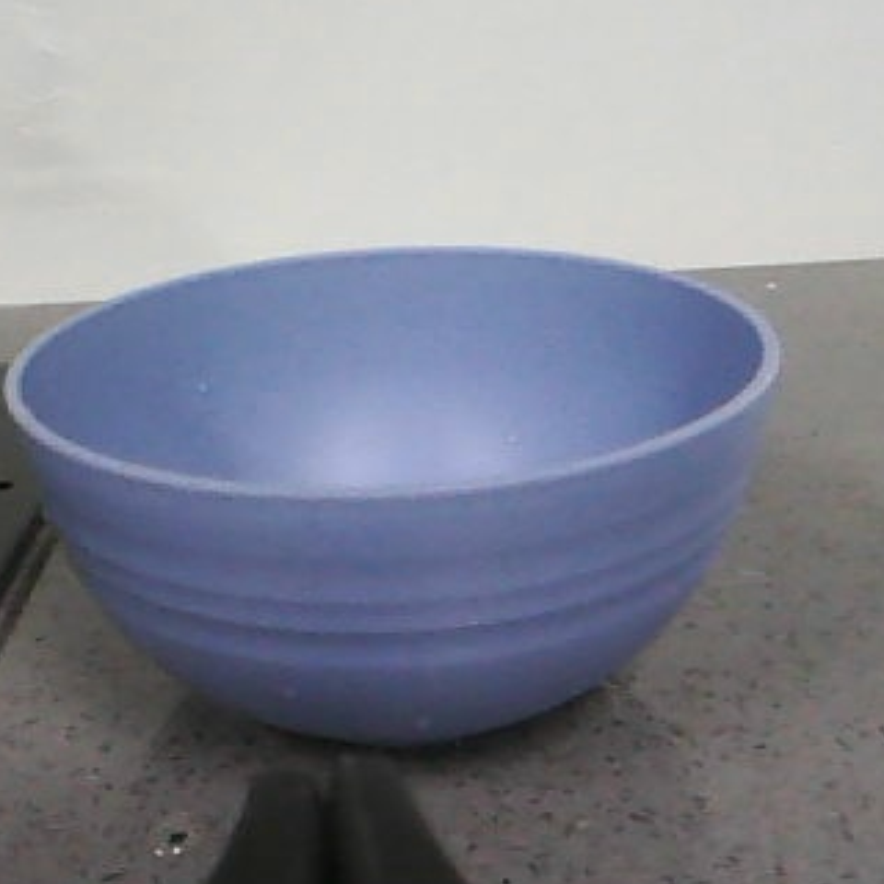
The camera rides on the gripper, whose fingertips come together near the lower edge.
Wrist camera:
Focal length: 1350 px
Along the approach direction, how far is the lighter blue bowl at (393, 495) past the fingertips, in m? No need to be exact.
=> 0.09 m.
